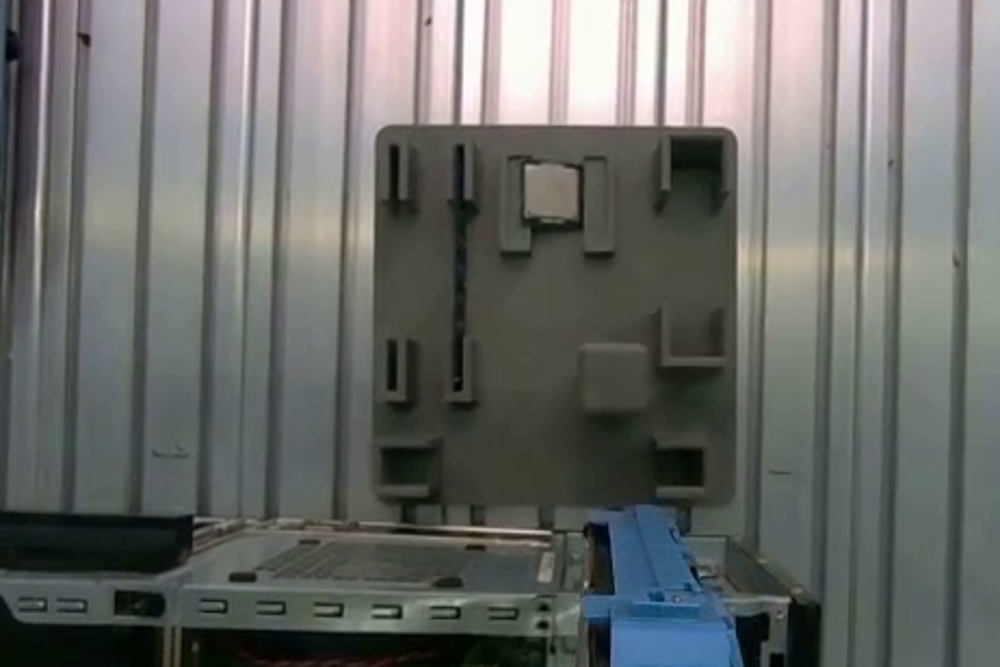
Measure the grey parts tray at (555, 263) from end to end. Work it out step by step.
True size ≈ 21.4 cm
Edge pixels: (555, 128), (555, 503)
Apparent size = 503 - 128 = 375 px
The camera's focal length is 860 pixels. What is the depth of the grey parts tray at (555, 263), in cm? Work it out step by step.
Distance from the camera = focal length × true size / apparent size = 860 × 21.4 / 375 = 49.1 cm
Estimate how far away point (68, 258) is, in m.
0.498
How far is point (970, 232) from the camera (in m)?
0.504
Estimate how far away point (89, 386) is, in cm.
49.6
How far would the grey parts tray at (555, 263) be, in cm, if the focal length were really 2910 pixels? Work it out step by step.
Distance from the camera = focal length × true size / apparent size = 2910 × 21.4 / 375 = 166.1 cm
